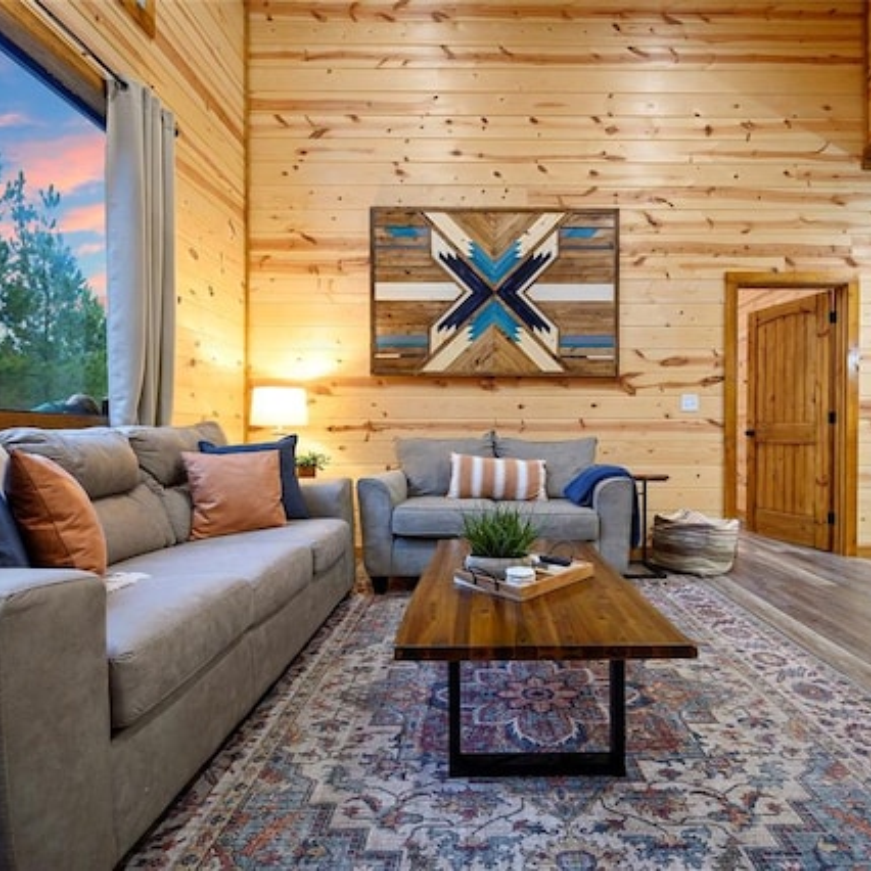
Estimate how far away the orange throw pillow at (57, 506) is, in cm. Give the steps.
Opposite edges: (11, 450), (103, 577)
Physical size: about 40.3 cm
Size in pixels = sqrt((103 - 11)^2 + (577 - 450)^2) = 157 px
Focal length: about 590 px
Distance from the camera = focal length * physical size / size in pixels = 590 * 40.3 / 157 = 151.4 cm
